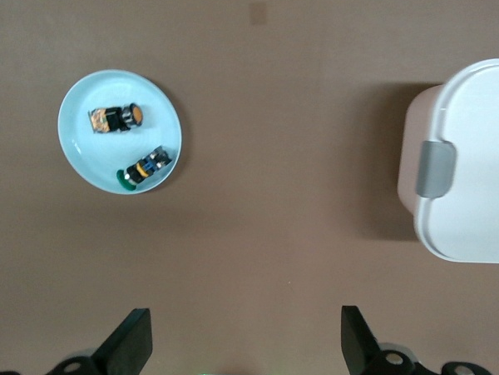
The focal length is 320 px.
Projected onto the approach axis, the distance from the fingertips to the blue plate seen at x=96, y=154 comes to 35.0 centimetres.
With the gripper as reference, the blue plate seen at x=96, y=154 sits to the left.
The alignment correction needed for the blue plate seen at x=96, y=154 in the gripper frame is 26.1 centimetres left and 8.9 centimetres up.
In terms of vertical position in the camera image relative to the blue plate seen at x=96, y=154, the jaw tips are further down.
